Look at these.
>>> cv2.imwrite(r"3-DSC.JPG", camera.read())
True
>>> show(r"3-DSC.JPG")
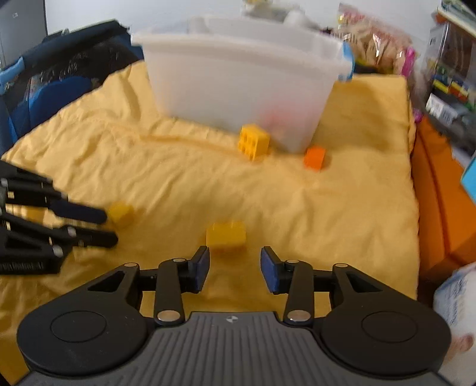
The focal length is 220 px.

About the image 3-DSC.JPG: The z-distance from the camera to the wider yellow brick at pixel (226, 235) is 175 mm.
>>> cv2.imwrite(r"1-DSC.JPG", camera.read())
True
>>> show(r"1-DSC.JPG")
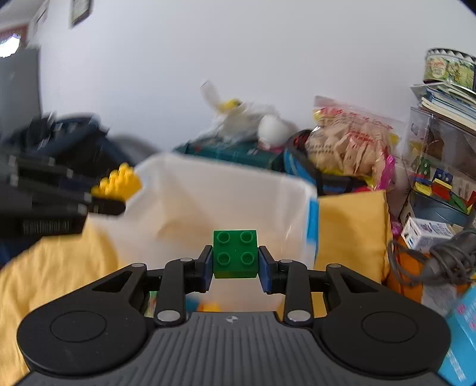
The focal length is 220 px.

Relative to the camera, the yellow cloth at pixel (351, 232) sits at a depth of 359 mm.
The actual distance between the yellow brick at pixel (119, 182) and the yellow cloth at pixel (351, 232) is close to 367 mm.
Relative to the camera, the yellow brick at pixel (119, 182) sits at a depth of 180 mm.
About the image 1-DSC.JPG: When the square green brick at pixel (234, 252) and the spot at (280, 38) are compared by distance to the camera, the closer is the square green brick at pixel (234, 252).
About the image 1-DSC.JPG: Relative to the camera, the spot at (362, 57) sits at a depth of 445 mm.
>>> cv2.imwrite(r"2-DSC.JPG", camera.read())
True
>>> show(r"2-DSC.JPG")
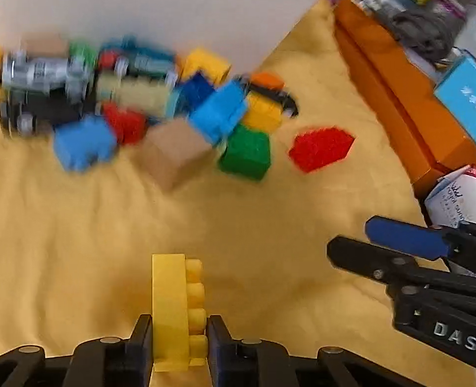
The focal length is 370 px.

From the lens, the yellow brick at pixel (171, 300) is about 138 mm away.
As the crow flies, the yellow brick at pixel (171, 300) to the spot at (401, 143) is 369 mm.
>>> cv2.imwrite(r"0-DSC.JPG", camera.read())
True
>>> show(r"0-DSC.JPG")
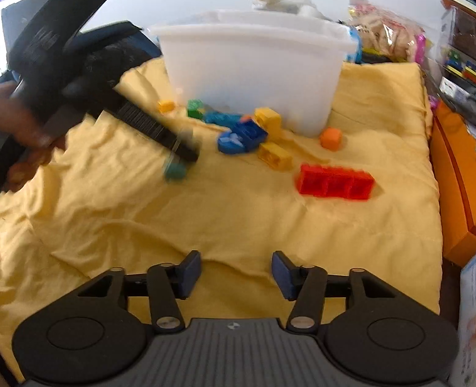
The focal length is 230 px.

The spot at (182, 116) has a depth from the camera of 316 mm.
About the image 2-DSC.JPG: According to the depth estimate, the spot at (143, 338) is 105 mm from the camera.
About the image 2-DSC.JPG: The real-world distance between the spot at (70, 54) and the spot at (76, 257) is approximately 146 mm.
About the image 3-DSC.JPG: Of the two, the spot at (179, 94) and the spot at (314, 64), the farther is the spot at (179, 94).
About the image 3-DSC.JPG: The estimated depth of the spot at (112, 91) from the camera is 345 mm.
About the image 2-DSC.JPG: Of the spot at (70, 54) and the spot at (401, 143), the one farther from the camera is the spot at (401, 143).
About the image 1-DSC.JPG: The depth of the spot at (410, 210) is 450 mm.
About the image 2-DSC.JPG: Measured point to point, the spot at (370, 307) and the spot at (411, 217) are 138 mm apart.
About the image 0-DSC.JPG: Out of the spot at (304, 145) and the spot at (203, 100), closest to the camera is the spot at (304, 145).
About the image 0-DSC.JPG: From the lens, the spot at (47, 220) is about 180 mm away.
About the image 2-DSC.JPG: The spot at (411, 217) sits 341 mm from the camera.
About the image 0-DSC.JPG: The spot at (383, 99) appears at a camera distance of 322 mm.
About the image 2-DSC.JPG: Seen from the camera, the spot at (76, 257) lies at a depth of 166 mm.
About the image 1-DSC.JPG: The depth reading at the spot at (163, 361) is 39 mm.
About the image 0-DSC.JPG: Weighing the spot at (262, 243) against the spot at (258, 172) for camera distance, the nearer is the spot at (262, 243).
